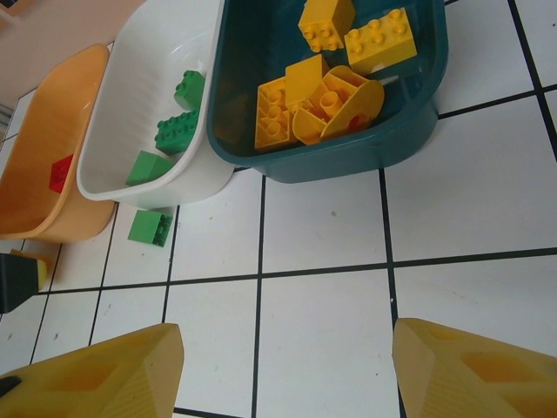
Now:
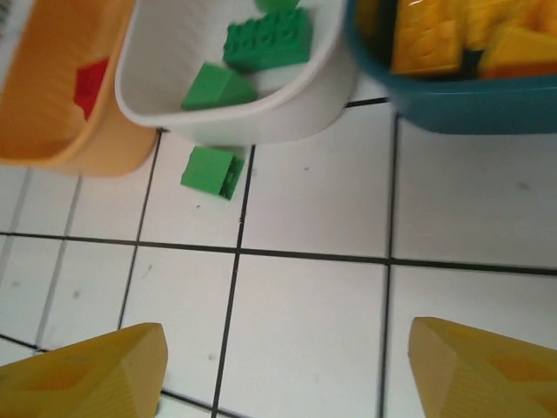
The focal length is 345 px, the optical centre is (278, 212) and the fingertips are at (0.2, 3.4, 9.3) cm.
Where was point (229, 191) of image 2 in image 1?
[161, 240]
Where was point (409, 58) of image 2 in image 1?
[264, 137]
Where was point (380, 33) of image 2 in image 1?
[247, 122]
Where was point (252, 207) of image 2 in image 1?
[177, 250]
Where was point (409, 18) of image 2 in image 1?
[263, 111]
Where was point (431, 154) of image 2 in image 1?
[284, 199]
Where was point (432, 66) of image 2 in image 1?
[278, 140]
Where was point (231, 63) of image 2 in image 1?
[161, 148]
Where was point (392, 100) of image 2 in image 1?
[252, 167]
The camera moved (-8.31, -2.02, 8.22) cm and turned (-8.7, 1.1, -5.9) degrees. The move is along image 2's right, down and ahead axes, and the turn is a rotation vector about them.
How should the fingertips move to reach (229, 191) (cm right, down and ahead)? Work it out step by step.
In image 1: (161, 240)
Lens distortion: small
Corrected for the turn = (161, 240) rotated by (8.7, -1.1, 5.9) degrees = (154, 175)
Parallax in x = 154 - 229 = -75 px
Pixels from centre = 154 - 278 = -124 px
Depth = (focal length × move right - pixels from centre × move ahead) / parallax = (345 × (-8.31) - (-124) × 8.22) / (-75) = (-2866.95 - (-1019.28)) / (-75) = -1847.67 / (-75) = 24.6 cm
Right of the camera = (x - centre x) × depth / focal length = (229 - 278) × 24.6 / 345 = -3.5 cm
Down from the camera = (y - centre y) × depth / focal length = (191 - 212) × 24.6 / 345 = -1.5 cm
From the fingertips = (right, down, depth) - fingertips = (-3.5, -1.5, 24.6) - (0.2, 3.4, 9.3) = (-3.7, -4.9, 15.3) cm
Between the fingers? no
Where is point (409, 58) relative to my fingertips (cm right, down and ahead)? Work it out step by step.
In image 1: (264, 137)
Lens distortion: small
Corrected for the turn = (264, 137) rotated by (8.7, -1.1, 5.9) degrees = (267, 78)
Parallax in x = 267 - 409 = -142 px
Pixels from centre = 267 - 278 = -11 px
Depth = (focal length × move right - pixels from centre × move ahead) / parallax = (345 × (-8.31) - (-11) × 8.22) / (-142) = (-2866.95 - (-90.42)) / (-142) = -2776.53 / (-142) = 19.6 cm
Right of the camera = (x - centre x) × depth / focal length = (409 - 278) × 19.6 / 345 = 7.4 cm
Down from the camera = (y - centre y) × depth / focal length = (58 - 212) × 19.6 / 345 = -8.7 cm
From the fingertips = (right, down, depth) - fingertips = (7.4, -8.7, 19.6) - (0.2, 3.4, 9.3) = (7.2, -12.1, 10.3) cm
Between the fingers? no
